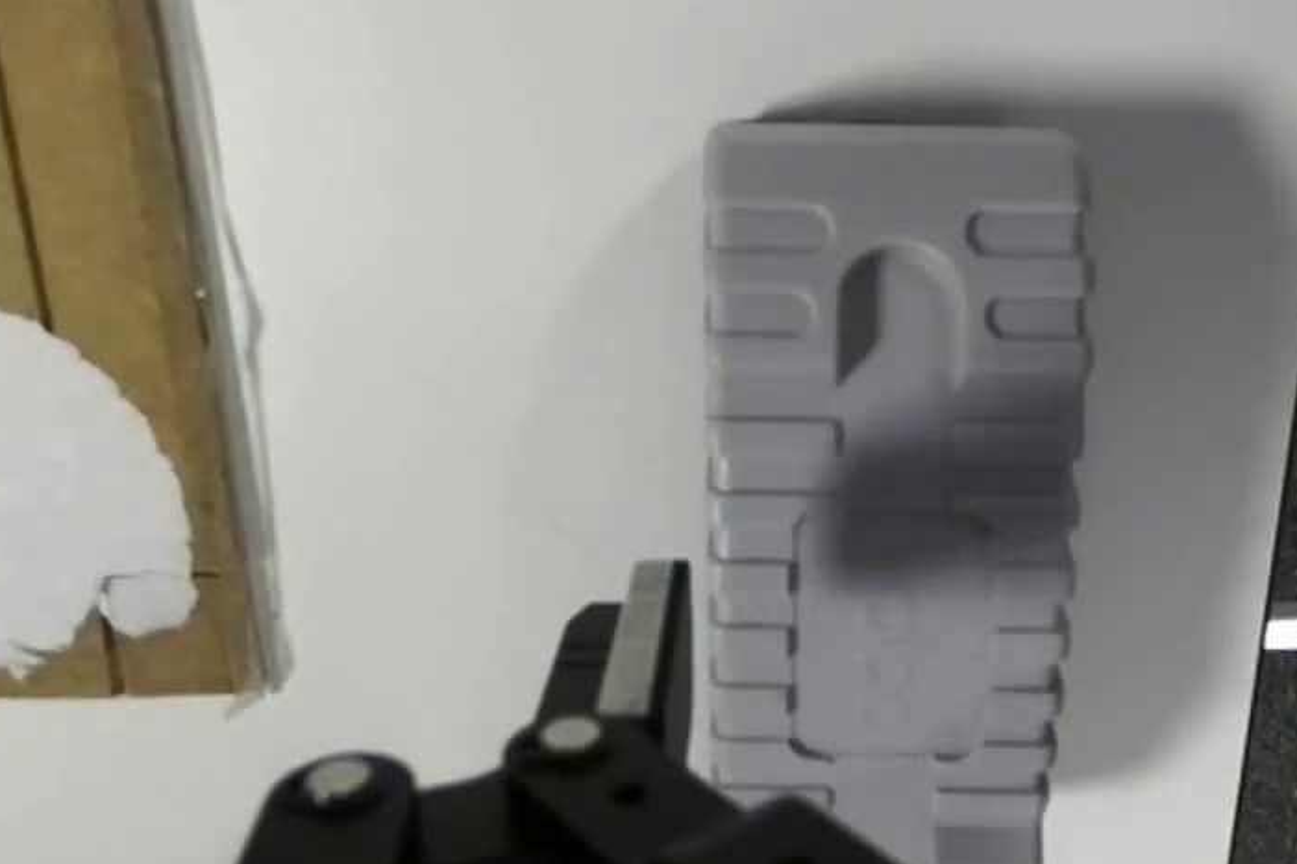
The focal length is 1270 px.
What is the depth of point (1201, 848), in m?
0.266
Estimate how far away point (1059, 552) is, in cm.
17.8
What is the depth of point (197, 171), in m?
0.213
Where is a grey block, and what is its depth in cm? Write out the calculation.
Location: (901, 278)
Edge pixels: (711, 508), (1075, 508)
Apparent span = 1075 − 711 = 364 px
True span ≈ 5.1 cm
Distance from the camera = focal length × true span / apparent span = 1270 × 5.1 / 364 = 17.8 cm
